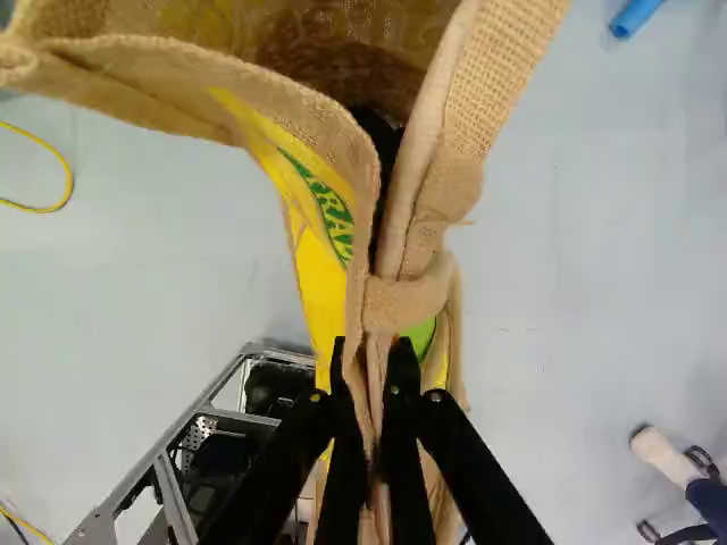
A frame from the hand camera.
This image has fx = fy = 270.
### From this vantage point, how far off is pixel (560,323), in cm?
I'd estimate 81.1 centimetres.

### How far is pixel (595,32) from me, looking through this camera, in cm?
Pixel (595,32) sits about 62.5 centimetres away.

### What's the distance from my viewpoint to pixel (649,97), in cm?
Approximately 66.2 centimetres.

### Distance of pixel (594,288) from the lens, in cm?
It's 78.7 centimetres away.

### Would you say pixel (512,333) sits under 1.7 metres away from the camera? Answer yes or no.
Yes.

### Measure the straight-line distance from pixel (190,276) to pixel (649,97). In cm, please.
Estimated: 130.6 centimetres.

